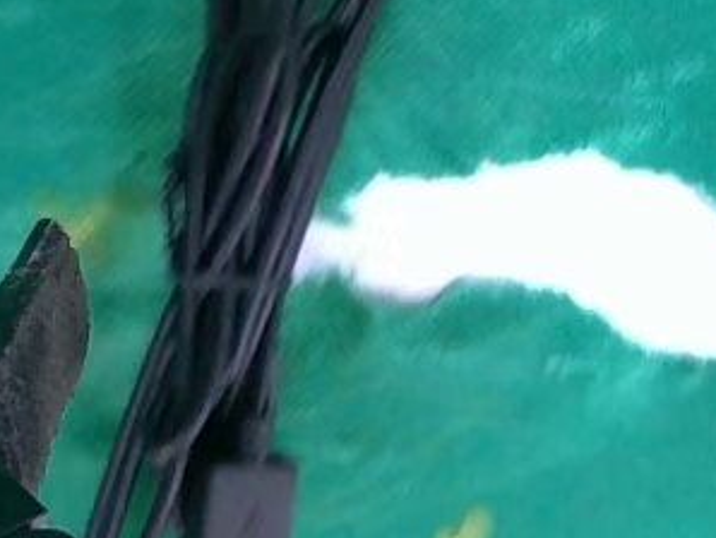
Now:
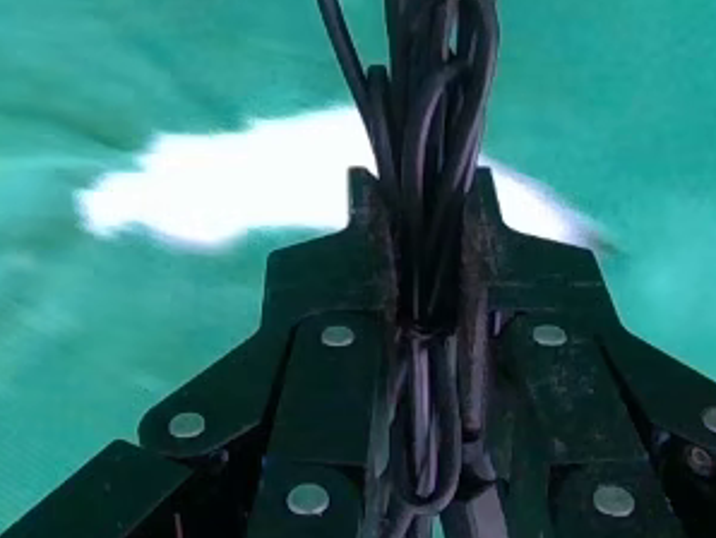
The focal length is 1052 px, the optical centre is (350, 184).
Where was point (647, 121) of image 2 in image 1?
out of view
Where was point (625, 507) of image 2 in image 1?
on the gripper
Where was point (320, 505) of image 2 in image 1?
on the gripper
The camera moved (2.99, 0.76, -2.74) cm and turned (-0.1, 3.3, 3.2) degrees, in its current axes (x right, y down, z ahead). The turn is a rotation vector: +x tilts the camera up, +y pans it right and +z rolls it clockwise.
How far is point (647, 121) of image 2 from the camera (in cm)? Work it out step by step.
Match in image 1: out of view, so can't triangulate
Depth ≈ 22.4 cm
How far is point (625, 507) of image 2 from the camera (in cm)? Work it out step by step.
Match in image 1: it moves with the camera, so can't triangulate
Depth ≈ 8.7 cm
